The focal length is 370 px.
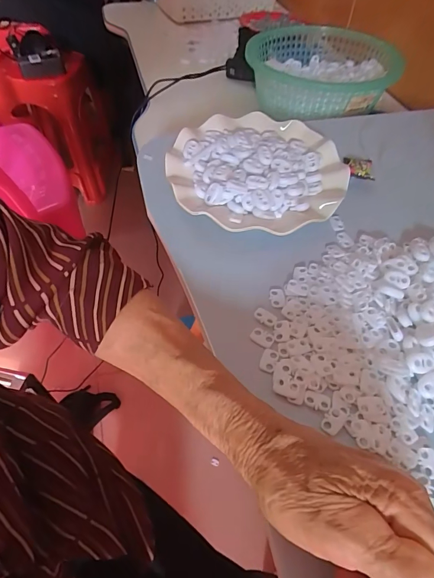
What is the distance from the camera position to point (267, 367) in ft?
0.899

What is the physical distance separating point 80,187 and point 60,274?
136.8 centimetres

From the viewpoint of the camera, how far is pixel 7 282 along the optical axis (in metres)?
0.246

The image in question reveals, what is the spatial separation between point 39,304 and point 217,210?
17.6 cm

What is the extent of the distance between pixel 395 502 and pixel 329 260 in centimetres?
21.3

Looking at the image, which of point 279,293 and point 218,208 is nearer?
point 279,293

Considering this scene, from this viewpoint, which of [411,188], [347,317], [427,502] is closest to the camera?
[427,502]

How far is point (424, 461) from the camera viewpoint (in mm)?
236

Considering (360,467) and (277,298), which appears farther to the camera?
(277,298)

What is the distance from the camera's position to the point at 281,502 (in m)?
0.171

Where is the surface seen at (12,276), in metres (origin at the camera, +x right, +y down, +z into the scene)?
(-0.134, -0.008, 0.243)

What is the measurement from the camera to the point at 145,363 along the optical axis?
0.246 meters

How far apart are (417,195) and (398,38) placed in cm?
89.4

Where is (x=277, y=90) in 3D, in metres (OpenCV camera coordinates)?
(0.089, -0.291, 0.545)

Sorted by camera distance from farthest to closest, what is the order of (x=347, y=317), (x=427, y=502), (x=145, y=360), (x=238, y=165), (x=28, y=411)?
(x=238, y=165)
(x=28, y=411)
(x=347, y=317)
(x=145, y=360)
(x=427, y=502)

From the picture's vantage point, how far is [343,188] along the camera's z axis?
1.196ft

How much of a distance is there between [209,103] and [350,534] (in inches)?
28.19

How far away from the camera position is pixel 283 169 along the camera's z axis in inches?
14.47

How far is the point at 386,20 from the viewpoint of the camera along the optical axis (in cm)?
93.3

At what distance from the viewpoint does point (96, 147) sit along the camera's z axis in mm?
1671

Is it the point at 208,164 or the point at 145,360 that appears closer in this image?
the point at 145,360

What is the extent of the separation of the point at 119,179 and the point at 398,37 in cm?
121.1

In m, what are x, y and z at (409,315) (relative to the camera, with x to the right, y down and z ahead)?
(0.153, 0.021, 0.294)
